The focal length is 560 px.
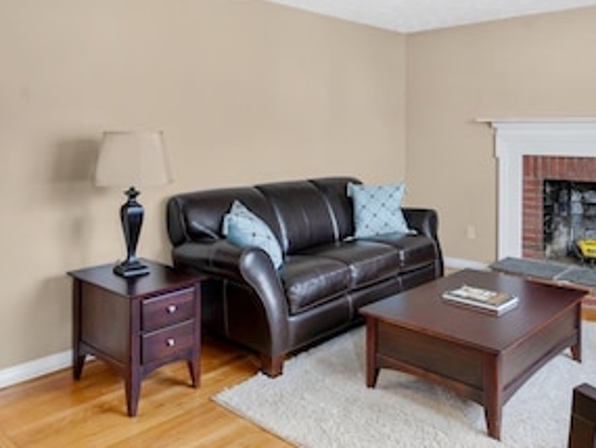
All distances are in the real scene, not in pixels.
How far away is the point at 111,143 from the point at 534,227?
3743 mm

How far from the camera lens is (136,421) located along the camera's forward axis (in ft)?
8.69

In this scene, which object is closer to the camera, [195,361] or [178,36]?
[195,361]

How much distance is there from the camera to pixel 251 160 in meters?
4.14

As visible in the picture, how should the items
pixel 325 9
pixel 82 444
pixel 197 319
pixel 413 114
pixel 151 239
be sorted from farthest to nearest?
pixel 413 114
pixel 325 9
pixel 151 239
pixel 197 319
pixel 82 444

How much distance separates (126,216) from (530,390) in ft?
7.22

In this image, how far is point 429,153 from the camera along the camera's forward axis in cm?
549

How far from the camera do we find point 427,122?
5461mm

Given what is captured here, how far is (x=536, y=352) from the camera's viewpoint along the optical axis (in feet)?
9.52

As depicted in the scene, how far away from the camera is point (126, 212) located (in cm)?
288

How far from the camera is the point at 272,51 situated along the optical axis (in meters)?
4.20

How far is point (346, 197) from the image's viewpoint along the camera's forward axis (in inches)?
179

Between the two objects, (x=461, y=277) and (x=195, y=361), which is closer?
(x=195, y=361)

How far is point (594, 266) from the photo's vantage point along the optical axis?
4.88 m

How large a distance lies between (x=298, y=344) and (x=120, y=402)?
3.13 feet

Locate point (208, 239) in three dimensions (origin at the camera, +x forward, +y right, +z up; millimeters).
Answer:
(3512, -572, -80)

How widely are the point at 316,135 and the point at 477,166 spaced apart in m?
1.56

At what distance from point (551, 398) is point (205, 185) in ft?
7.62

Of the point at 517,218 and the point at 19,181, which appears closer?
the point at 19,181

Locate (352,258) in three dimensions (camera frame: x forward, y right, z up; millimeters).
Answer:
(3608, 327, -193)

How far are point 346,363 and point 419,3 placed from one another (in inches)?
109

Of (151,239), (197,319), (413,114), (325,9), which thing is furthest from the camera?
(413,114)

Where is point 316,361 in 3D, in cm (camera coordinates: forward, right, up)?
(328, 9, -74)
